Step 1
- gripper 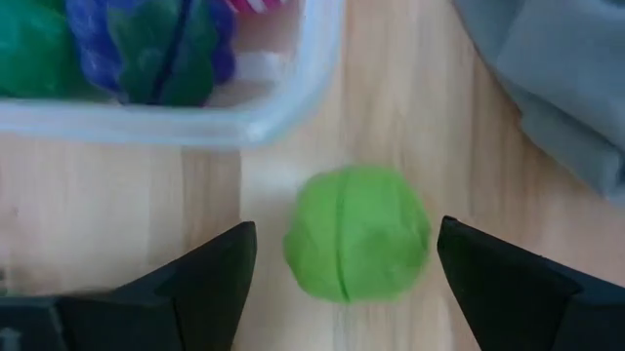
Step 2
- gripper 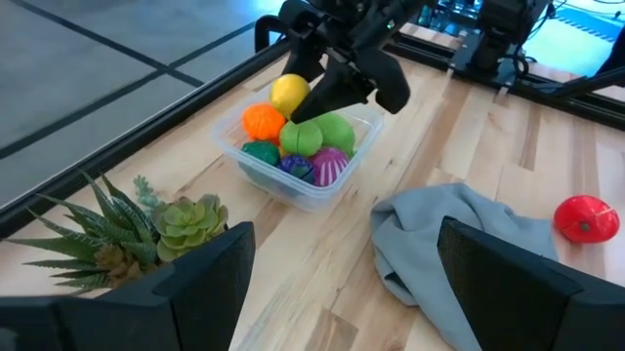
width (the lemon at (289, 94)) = 0.04 m.
